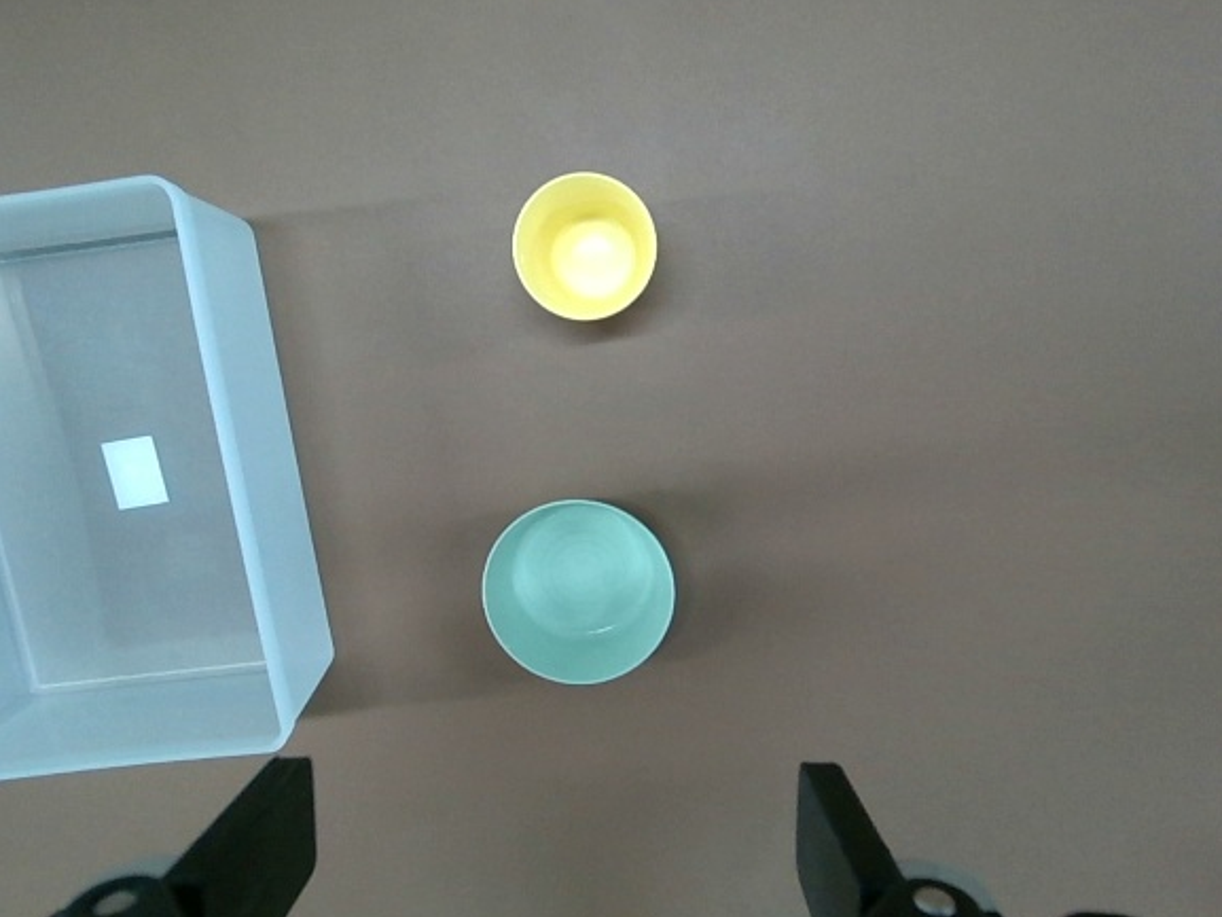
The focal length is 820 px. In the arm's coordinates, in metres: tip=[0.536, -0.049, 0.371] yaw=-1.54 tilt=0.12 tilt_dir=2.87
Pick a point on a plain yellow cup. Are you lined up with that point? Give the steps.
Plain yellow cup: at (585, 238)
Spot straight below the gripper: (616, 441)
Offset right in the image ≈ -0.017 m
Offset up in the image ≈ 0.129 m
Image right, in the arm's axes = (cos(yaw), sin(yaw)) = (cos(-1.54), sin(-1.54)) = (0.031, -1.000)
Image up, in the arm's axes = (-sin(yaw), cos(yaw)) = (1.000, 0.031)
Move = offset right × image right + offset up × image up = -0.017 × (0.031, -1.000) + 0.129 × (1.000, 0.031) = (0.128, 0.021) m
New position = tip + move = (0.536, -0.049) + (0.128, 0.021) = (0.664, -0.028) m
Length of the move = √(0.128² + 0.021²) = 0.130 m
Lined up (within 0.02 m)? 0.130 ≥ 0.02, so no
